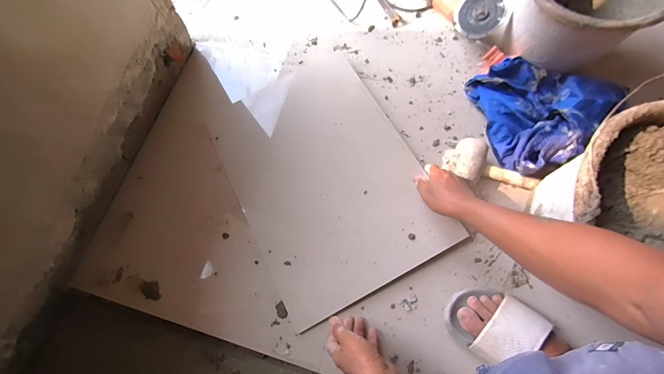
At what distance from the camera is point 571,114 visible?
54.2 cm

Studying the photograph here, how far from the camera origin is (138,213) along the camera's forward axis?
61.9 cm

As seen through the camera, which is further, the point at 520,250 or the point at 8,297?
the point at 8,297

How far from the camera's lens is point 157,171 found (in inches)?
25.37

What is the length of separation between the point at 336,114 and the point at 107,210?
1.657 feet

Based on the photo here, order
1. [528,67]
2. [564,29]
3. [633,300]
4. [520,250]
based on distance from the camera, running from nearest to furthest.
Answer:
[633,300] → [520,250] → [564,29] → [528,67]

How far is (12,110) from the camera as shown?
0.419m

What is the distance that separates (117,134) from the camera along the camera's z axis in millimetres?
591

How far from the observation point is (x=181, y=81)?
72.7 cm

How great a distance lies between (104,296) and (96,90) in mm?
371

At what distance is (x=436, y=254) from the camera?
54.0 centimetres

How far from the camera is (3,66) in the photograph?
39.6 centimetres

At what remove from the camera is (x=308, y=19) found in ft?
2.489

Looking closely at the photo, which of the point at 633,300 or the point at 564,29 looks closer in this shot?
the point at 633,300

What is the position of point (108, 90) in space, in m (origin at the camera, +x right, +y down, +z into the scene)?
(-0.407, -0.176, 0.552)

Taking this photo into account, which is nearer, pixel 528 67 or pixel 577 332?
pixel 577 332

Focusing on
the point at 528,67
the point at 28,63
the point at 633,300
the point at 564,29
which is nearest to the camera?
the point at 633,300

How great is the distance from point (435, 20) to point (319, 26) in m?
0.284

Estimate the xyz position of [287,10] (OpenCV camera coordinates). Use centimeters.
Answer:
(-11.3, -44.9, 76.9)

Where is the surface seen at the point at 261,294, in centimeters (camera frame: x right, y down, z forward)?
(-12.9, 19.6, 55.5)

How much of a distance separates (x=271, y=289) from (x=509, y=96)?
1.940 ft

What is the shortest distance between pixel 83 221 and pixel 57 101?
0.217 metres

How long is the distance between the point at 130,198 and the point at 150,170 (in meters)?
0.070
